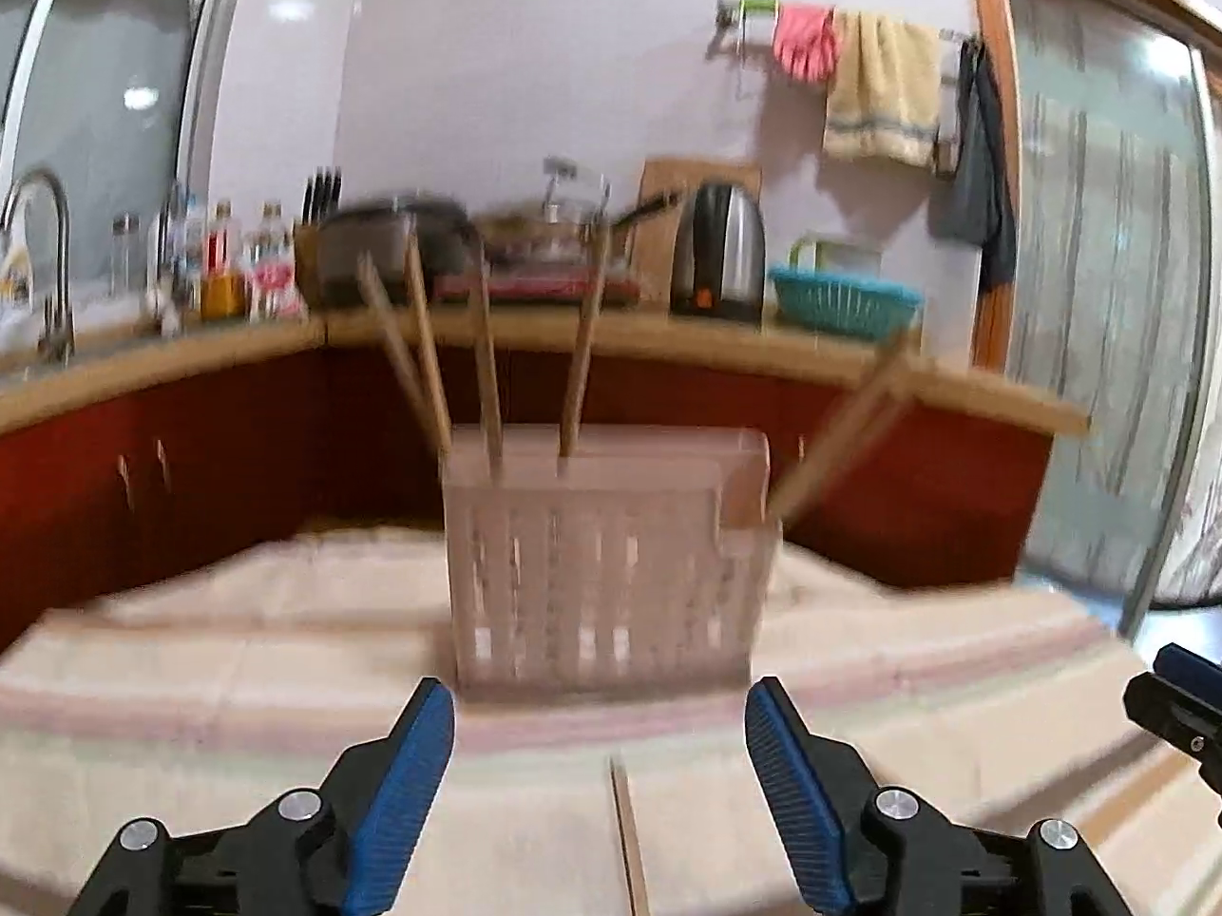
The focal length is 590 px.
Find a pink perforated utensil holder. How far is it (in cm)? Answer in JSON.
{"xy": [608, 567], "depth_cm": 30.0}
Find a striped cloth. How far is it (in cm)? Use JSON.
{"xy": [185, 700], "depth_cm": 29.6}
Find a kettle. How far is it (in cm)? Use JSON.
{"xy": [719, 241], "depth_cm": 75.5}
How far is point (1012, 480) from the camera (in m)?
0.606
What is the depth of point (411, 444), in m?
0.889
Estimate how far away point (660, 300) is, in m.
1.137
